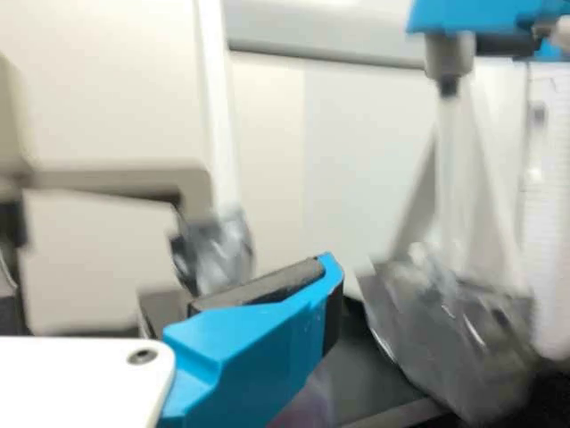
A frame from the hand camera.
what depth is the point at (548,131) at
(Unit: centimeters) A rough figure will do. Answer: 38 cm
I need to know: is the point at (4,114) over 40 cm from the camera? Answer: no
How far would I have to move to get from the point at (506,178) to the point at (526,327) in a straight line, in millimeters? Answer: 148 mm
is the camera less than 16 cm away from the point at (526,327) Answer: no
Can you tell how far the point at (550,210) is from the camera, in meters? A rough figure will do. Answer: 0.39 m
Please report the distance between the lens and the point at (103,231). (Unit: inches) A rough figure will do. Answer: 32 in
